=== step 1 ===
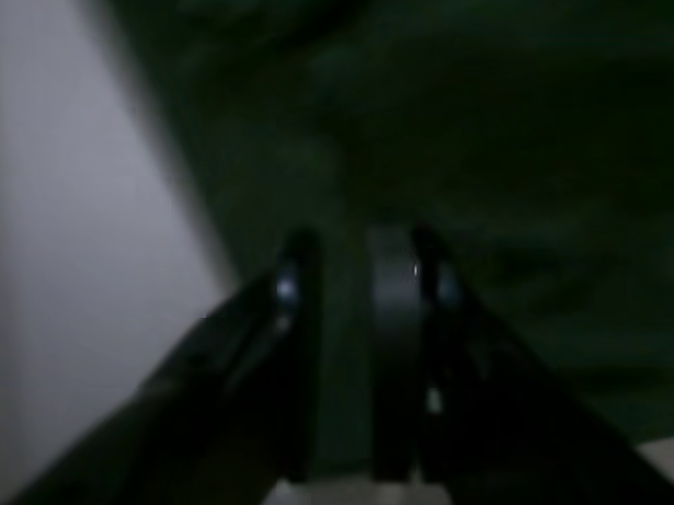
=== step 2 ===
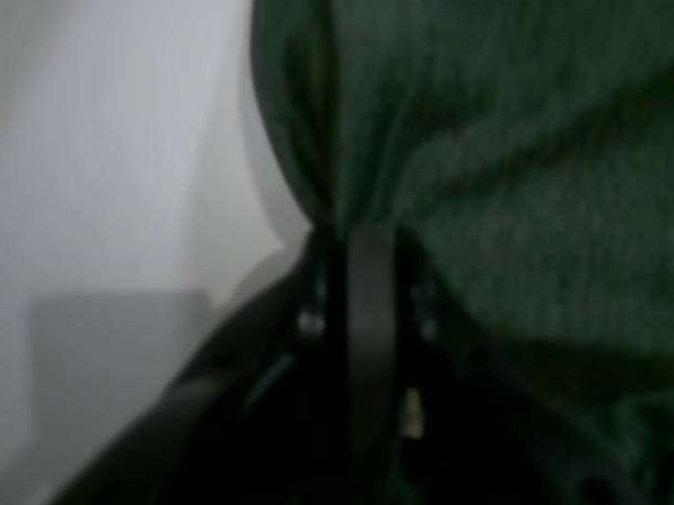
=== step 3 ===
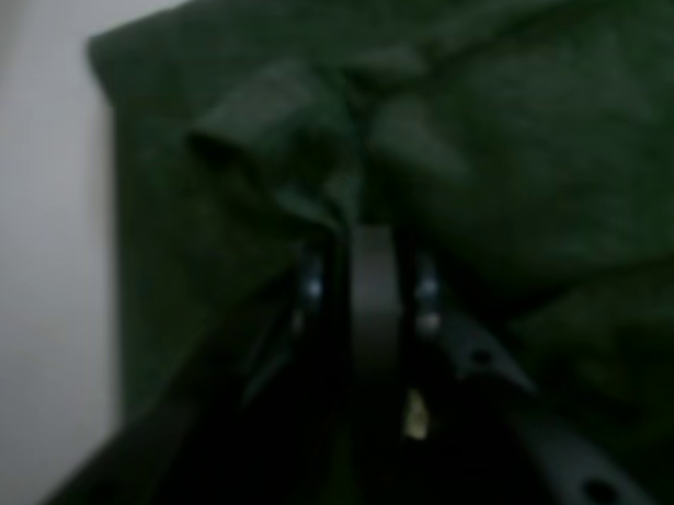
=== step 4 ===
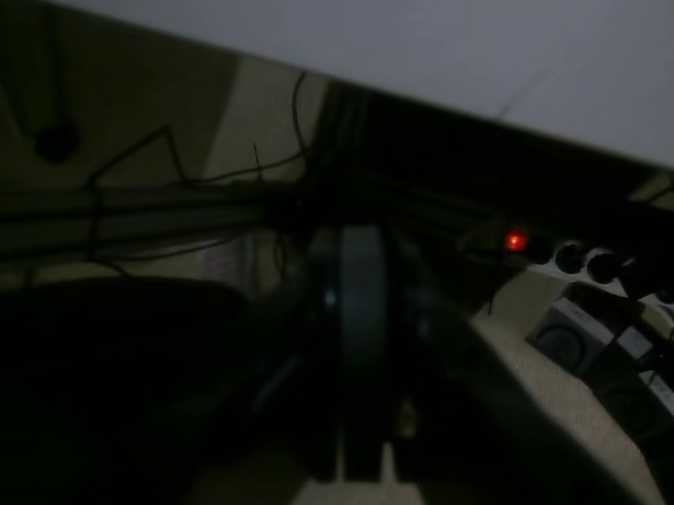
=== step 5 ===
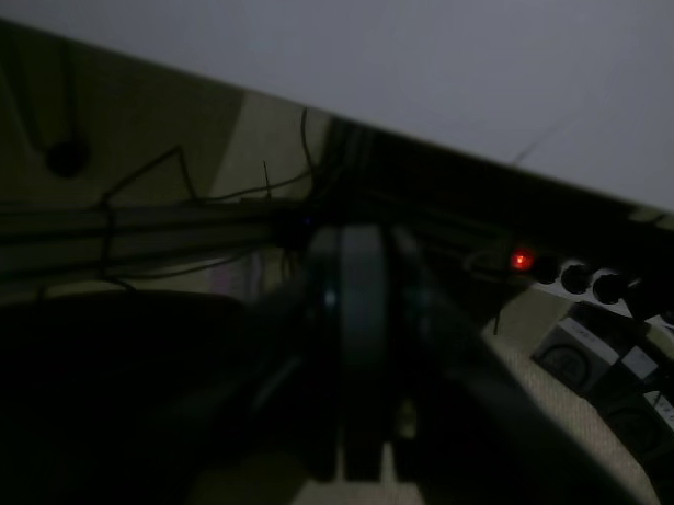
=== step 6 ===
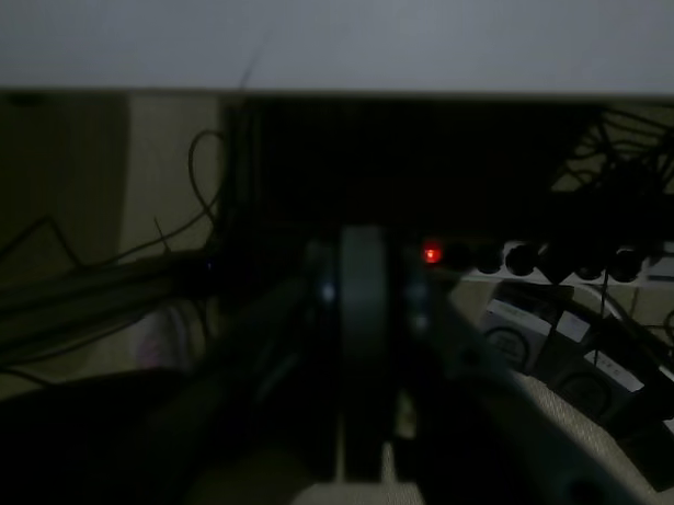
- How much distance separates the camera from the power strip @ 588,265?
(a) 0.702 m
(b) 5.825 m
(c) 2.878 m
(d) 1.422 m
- a
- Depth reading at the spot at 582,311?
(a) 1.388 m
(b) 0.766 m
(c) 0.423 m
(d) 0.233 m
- b
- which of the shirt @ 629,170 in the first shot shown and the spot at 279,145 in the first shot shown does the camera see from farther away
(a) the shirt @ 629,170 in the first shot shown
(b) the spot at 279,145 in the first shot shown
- b
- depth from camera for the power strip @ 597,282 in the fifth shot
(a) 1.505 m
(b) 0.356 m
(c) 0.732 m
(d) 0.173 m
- c
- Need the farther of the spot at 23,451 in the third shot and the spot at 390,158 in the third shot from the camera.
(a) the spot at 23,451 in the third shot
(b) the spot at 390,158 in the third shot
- a
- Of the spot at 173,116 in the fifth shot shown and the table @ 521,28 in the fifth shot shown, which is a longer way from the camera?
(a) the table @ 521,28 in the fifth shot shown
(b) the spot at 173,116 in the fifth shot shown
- b
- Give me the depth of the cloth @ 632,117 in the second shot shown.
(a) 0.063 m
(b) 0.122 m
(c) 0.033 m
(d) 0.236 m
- b
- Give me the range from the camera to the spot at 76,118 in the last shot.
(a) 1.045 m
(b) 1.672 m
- a
